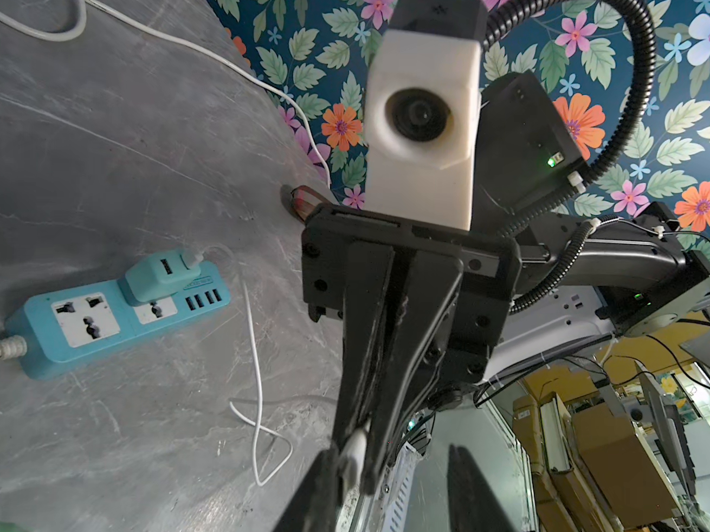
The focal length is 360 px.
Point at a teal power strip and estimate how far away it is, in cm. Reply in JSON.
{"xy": [76, 324], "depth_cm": 26.3}
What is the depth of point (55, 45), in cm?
38.4
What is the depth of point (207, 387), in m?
0.354
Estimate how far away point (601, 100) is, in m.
0.675
